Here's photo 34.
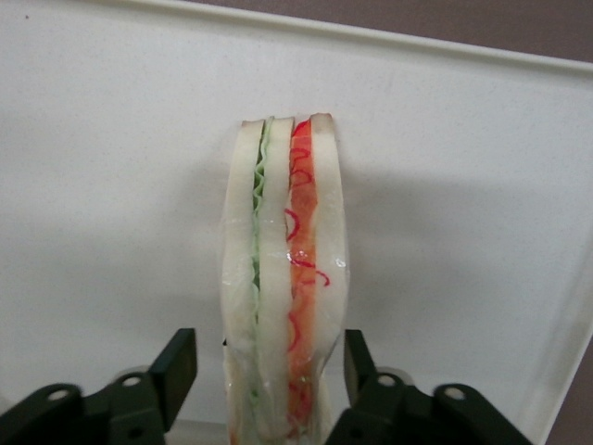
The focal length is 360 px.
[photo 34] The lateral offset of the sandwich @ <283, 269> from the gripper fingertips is 0.6 centimeters right.
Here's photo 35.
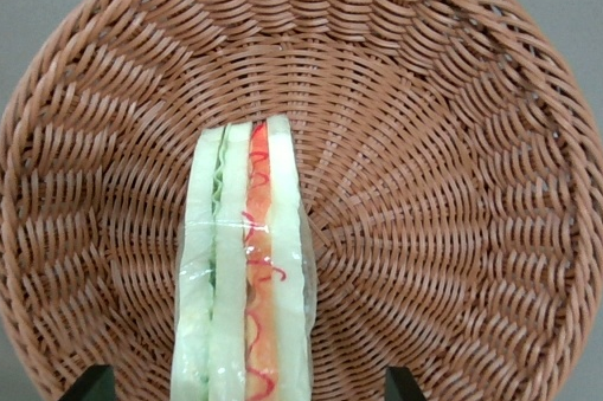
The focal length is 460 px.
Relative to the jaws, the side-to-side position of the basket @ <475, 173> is 11.6 centimeters right.
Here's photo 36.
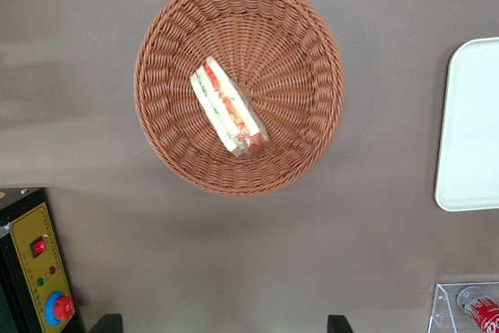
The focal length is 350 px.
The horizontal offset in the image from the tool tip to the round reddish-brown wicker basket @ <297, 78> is 7.9 centimeters right.
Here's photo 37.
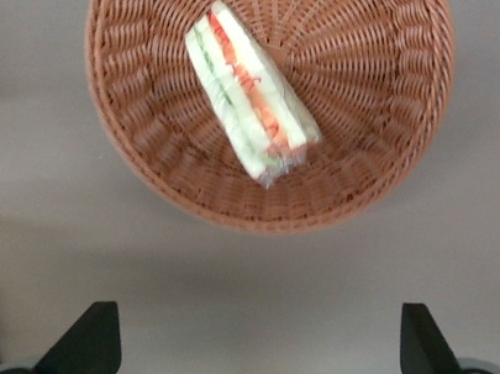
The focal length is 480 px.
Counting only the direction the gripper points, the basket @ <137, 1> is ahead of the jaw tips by 25.4 centimeters.
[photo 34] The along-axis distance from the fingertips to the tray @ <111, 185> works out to 4.3 centimeters.
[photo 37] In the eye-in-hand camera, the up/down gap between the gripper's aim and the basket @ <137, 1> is 13.8 centimeters up.
